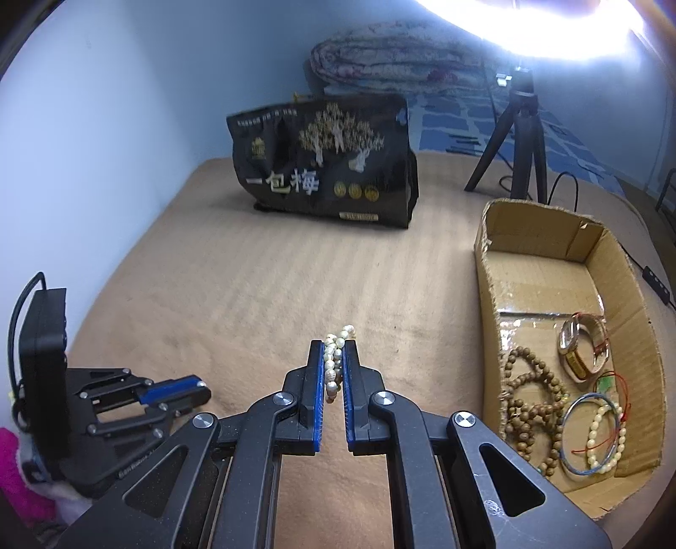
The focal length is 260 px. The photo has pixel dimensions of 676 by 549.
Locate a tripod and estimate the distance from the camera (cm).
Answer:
(524,144), 17.5 cm

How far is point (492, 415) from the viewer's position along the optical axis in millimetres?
118

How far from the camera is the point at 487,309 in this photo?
0.164 m

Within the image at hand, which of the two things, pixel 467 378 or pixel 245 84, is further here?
pixel 245 84

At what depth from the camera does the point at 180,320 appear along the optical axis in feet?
0.858

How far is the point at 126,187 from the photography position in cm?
36.1

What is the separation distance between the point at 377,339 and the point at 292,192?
0.684 feet

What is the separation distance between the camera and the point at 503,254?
229 millimetres

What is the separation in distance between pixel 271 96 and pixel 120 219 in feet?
1.990

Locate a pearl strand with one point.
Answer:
(334, 363)

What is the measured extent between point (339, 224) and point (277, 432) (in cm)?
27.1

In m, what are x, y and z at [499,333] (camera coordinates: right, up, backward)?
(0.096, -0.031, -0.125)

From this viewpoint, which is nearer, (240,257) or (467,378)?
(467,378)

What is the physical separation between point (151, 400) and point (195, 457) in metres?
0.151

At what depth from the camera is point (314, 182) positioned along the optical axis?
0.291 meters

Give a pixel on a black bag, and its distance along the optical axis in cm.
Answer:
(325, 169), 27.4 cm

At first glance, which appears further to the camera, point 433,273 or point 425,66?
point 425,66

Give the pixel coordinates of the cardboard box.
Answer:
[490,270]

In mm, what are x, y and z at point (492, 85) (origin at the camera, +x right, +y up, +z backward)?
(582, 711, -606)

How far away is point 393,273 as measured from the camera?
0.814 ft

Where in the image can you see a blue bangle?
[592, 435]

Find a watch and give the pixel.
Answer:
(581,349)

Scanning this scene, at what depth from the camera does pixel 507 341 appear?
0.175m
